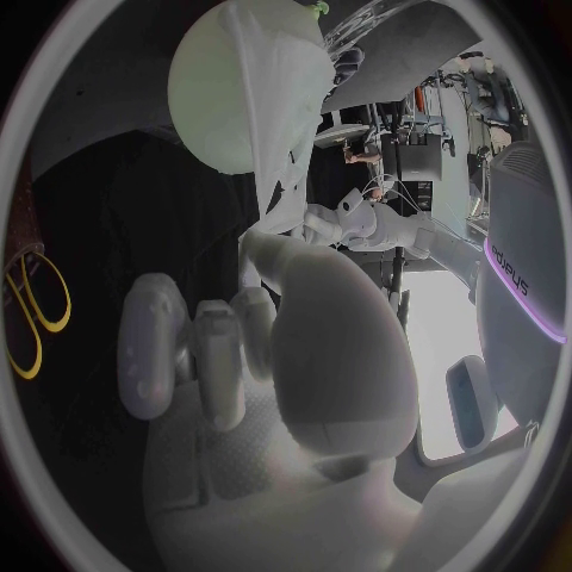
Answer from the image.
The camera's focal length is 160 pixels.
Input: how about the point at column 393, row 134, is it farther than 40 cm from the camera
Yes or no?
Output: yes
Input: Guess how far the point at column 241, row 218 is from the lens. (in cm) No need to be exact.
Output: 90 cm
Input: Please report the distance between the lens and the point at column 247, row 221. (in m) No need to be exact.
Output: 0.96 m
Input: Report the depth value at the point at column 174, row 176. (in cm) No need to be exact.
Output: 49 cm
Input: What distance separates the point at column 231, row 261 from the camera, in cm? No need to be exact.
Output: 82 cm
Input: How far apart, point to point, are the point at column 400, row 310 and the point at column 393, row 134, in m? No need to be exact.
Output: 0.69 m
